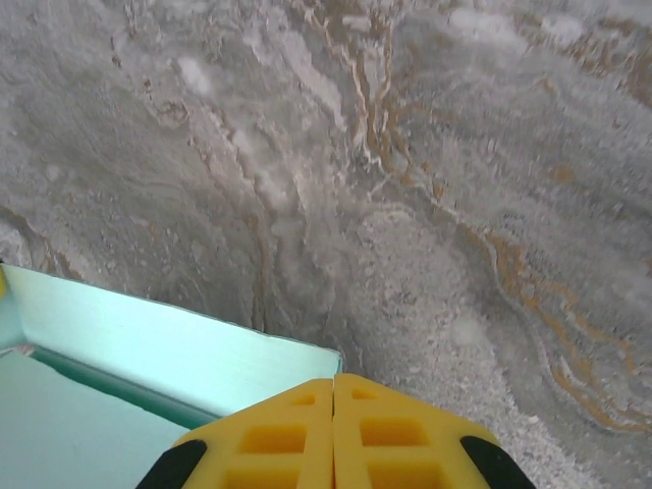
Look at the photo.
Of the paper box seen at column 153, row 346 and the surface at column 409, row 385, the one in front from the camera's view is the paper box seen at column 153, row 346.
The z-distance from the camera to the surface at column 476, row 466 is 2.2 inches.
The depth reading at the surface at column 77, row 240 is 9.3 inches.
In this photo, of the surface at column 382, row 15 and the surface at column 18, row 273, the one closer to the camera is the surface at column 18, row 273.
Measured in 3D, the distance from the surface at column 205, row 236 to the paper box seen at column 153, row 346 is 3.2 inches.
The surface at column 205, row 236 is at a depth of 8.2 inches.
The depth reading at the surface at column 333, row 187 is 7.5 inches.
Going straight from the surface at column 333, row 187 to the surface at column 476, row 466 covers 5.8 inches.
